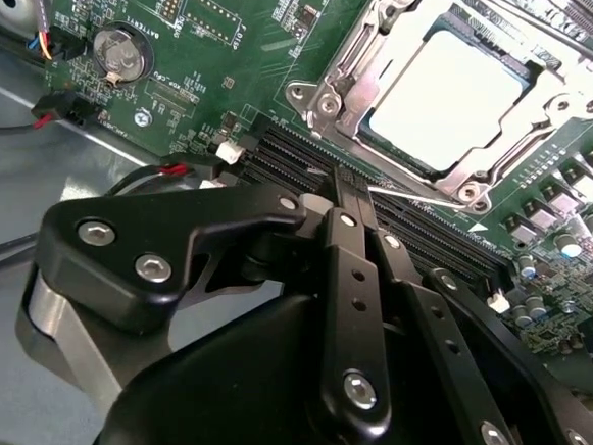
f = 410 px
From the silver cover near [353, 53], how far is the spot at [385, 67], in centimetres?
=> 1.2 cm
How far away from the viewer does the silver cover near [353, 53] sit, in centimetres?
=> 14.0 cm
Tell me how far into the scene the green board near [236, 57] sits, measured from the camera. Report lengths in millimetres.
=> 154 mm
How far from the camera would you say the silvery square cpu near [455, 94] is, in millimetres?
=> 141 mm
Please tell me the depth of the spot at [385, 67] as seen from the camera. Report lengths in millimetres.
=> 140 mm
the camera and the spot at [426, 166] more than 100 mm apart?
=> yes
